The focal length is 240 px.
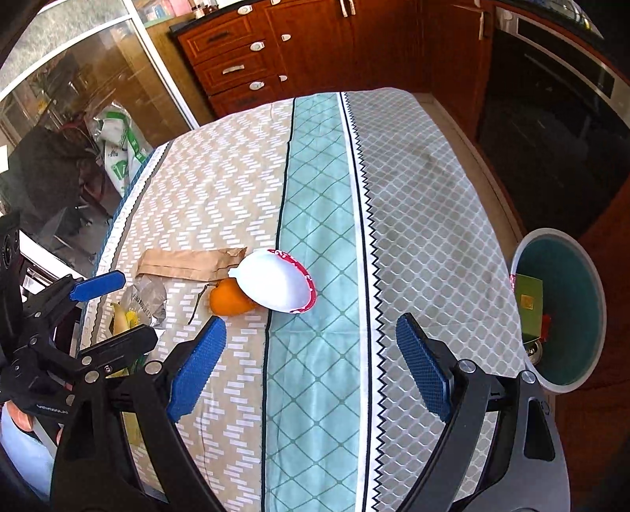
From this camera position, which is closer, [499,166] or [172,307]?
[172,307]

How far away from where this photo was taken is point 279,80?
1018 millimetres

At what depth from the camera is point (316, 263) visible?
0.220 metres

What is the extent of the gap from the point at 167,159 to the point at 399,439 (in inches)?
21.74

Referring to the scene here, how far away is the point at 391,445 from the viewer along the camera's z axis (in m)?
0.133

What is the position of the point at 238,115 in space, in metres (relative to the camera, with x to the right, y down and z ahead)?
(-0.136, -0.259, 0.386)

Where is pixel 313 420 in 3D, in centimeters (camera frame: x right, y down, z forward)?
(0.1, 12.7, 15.4)

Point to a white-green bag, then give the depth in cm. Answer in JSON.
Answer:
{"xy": [118, 158], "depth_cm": 82.2}

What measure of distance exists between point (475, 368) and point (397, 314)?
0.119 metres

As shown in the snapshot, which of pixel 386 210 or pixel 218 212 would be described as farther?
pixel 218 212

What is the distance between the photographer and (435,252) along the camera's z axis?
0.199 m

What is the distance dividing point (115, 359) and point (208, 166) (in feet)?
1.036

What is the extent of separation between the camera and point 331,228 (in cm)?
23.4

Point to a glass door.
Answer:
(79, 99)

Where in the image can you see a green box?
(530, 307)

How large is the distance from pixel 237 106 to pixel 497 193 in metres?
1.347

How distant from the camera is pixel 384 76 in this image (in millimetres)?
984

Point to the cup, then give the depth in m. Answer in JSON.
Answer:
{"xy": [278, 286], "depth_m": 0.198}

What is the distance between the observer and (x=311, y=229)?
24.1 cm

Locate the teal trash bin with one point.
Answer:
(563, 315)

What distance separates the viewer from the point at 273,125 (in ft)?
1.159

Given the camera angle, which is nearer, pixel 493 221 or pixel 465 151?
pixel 493 221
